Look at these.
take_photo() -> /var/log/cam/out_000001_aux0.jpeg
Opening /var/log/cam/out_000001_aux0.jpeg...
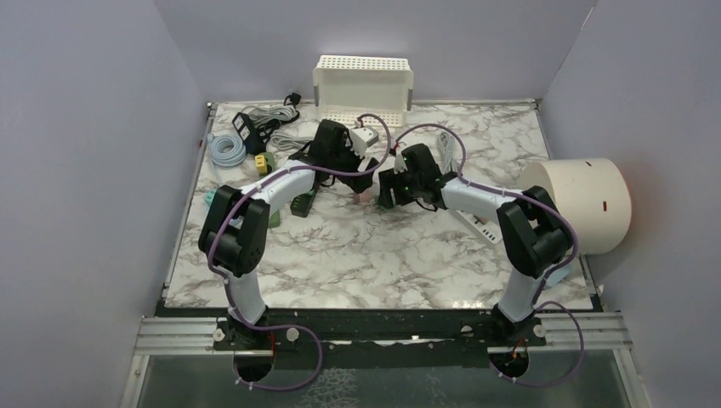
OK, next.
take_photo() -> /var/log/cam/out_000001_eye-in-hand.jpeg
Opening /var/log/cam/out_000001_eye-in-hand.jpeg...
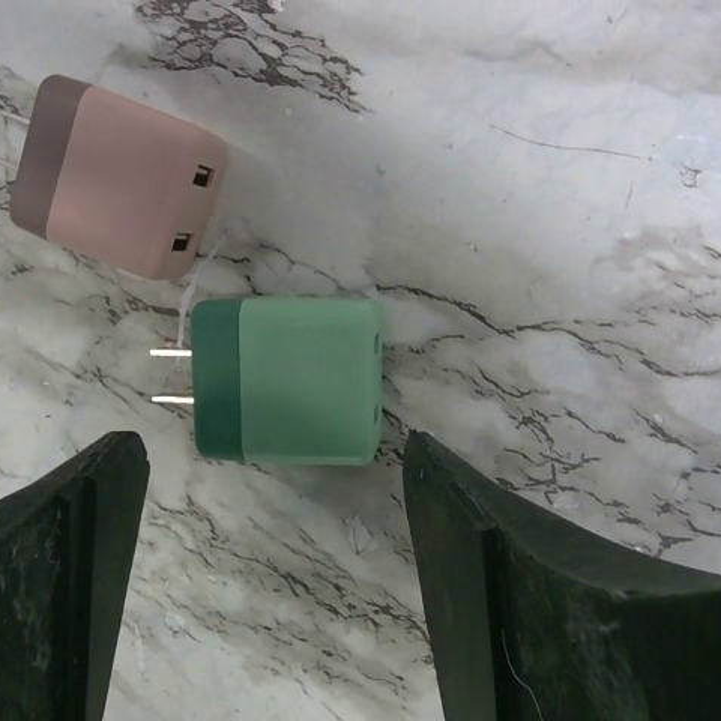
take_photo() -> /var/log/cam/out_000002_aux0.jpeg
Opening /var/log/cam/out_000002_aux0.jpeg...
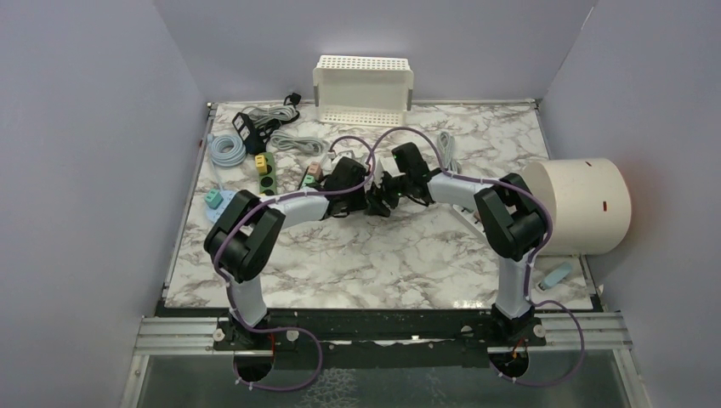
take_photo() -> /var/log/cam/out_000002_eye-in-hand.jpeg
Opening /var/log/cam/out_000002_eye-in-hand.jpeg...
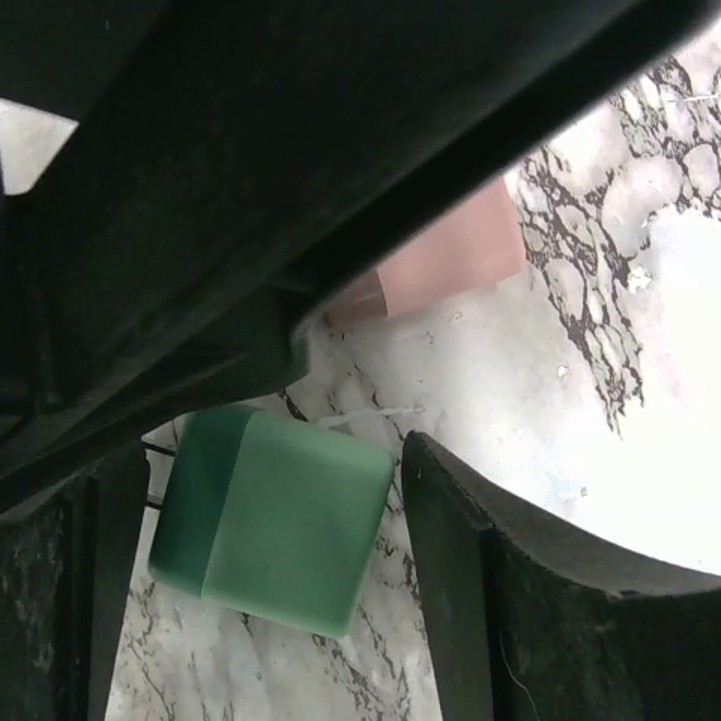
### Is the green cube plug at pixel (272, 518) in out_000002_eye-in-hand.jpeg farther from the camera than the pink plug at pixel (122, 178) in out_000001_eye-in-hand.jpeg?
No

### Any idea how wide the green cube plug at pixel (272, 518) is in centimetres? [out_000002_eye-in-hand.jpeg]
4.5

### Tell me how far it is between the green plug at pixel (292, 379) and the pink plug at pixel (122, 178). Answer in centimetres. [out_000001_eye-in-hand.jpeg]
6.5

